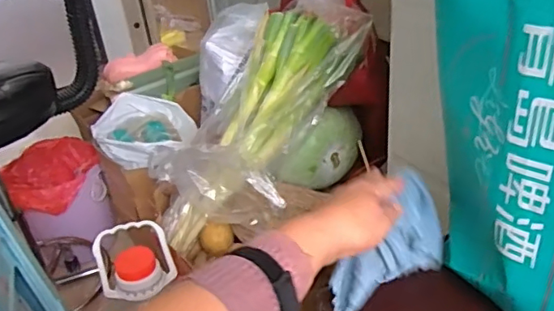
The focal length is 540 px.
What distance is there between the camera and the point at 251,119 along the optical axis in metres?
0.930

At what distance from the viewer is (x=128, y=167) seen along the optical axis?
1.197m

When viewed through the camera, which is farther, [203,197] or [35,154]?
[35,154]

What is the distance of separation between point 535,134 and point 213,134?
24.56 inches

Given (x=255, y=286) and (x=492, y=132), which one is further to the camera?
(x=492, y=132)

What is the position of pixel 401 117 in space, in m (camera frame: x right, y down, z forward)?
(0.187, -0.056, 0.819)

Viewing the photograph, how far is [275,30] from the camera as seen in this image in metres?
0.954

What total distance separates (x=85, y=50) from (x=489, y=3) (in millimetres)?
837

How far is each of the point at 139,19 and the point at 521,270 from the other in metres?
2.226

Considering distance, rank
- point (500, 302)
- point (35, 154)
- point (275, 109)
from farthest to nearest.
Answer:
1. point (35, 154)
2. point (275, 109)
3. point (500, 302)

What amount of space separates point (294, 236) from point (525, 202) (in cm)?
18.8

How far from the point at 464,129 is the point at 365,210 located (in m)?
0.113

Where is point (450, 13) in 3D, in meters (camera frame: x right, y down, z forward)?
(0.145, -0.118, 0.460)

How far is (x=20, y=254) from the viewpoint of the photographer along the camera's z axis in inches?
28.25

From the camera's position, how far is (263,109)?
3.047ft

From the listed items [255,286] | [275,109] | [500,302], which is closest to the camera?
[255,286]

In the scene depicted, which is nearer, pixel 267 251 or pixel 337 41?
pixel 267 251

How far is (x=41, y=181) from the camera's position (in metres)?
1.418

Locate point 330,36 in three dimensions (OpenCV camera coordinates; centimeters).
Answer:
(8.3, -18.4, 84.9)

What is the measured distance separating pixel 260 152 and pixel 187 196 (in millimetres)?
160

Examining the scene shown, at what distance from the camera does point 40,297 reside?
74.5 centimetres

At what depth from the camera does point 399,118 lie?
2.696ft

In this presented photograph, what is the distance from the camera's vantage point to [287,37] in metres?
0.928
